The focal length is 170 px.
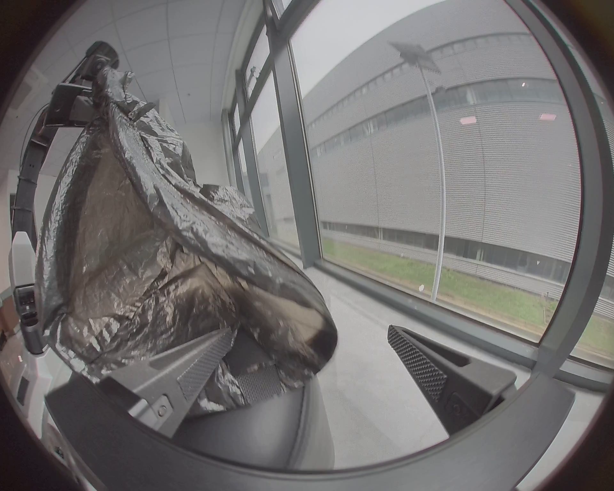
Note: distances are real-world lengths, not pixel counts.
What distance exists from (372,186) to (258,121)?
1.785 m

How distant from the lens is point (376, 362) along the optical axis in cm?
46.4

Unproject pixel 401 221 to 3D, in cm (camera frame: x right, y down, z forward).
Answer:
(38.9, -10.1, 62.0)

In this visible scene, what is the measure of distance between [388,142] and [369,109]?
0.616ft

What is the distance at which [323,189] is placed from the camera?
1034 mm

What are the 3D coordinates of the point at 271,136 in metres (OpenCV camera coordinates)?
(-0.364, -1.114, 1.489)

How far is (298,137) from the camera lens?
1057 mm

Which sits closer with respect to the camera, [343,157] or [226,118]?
[343,157]

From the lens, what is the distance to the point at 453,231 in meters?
0.445

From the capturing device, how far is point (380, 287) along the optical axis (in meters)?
0.788

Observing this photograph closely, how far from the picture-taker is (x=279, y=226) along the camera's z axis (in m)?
1.893

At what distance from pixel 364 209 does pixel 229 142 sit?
3762mm

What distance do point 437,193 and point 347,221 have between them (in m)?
0.501

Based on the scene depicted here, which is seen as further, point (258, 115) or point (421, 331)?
point (258, 115)

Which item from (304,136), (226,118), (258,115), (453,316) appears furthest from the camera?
(226,118)

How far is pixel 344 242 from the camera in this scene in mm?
988

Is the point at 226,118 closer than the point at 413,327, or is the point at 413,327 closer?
the point at 413,327

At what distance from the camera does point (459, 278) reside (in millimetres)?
456

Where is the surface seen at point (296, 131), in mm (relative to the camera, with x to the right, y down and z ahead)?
(-70, -813, 1043)

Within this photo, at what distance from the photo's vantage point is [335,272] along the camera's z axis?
1040mm

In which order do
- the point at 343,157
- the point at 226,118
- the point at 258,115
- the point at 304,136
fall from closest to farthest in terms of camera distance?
the point at 343,157 → the point at 304,136 → the point at 258,115 → the point at 226,118

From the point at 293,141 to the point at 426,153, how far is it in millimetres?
891

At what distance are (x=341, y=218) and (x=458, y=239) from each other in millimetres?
621
